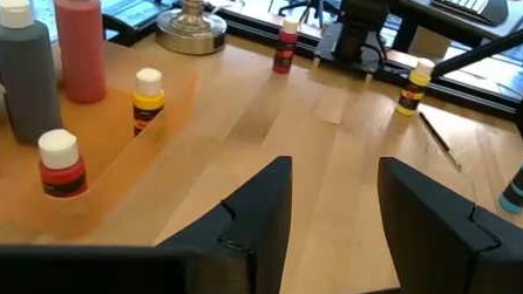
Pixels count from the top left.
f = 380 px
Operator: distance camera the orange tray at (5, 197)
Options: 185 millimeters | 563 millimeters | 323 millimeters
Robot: 323 millimeters
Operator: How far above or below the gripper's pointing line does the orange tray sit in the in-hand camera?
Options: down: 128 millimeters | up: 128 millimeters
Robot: down: 128 millimeters
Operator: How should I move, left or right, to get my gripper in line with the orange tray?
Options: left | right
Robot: left
